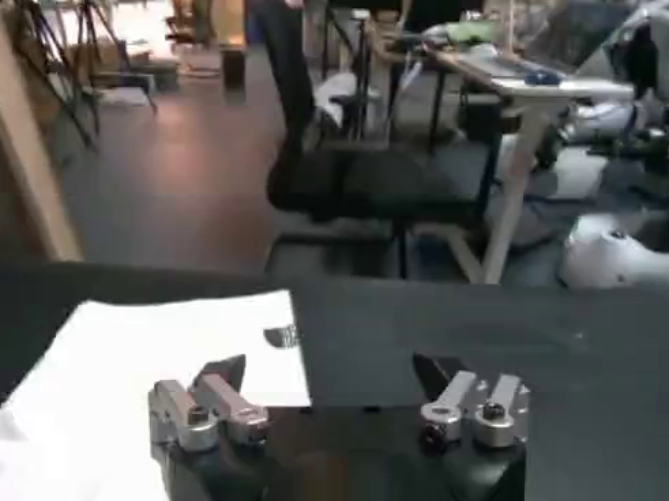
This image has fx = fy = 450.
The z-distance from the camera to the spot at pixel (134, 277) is 42.0 centimeters.
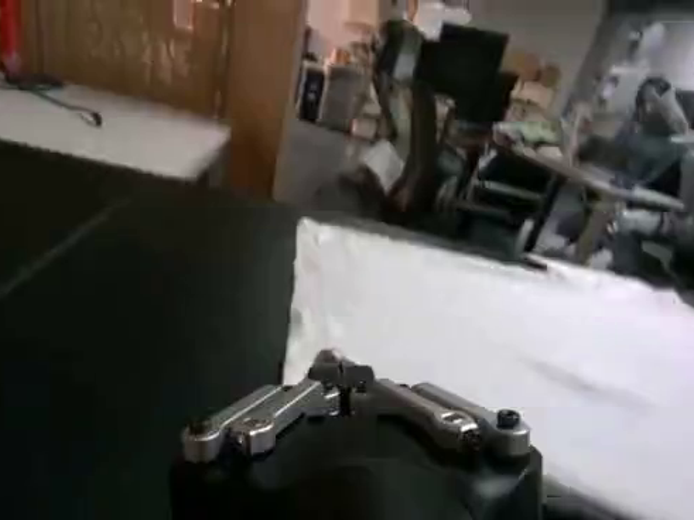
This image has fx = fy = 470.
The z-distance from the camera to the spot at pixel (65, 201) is 50.9 centimeters.
